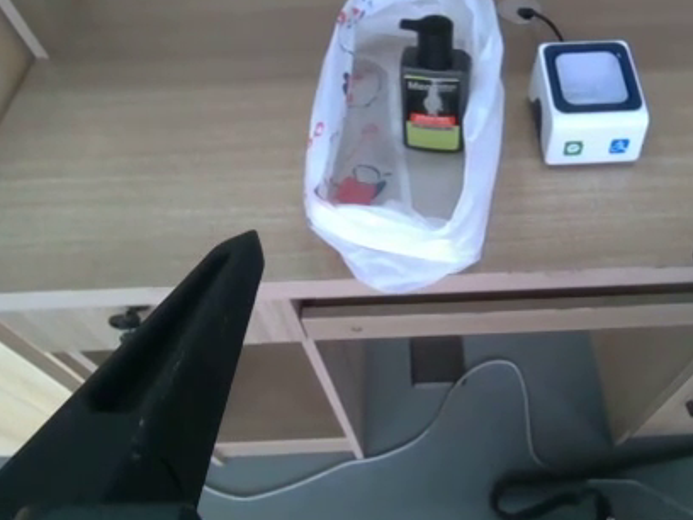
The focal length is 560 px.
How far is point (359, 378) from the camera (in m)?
1.078
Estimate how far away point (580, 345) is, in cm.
124.1
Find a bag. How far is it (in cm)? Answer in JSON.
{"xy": [400, 240], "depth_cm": 42.7}
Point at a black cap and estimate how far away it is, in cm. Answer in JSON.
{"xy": [433, 29], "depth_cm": 47.0}
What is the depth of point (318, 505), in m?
1.062
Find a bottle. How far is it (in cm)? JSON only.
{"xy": [433, 63], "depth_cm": 48.9}
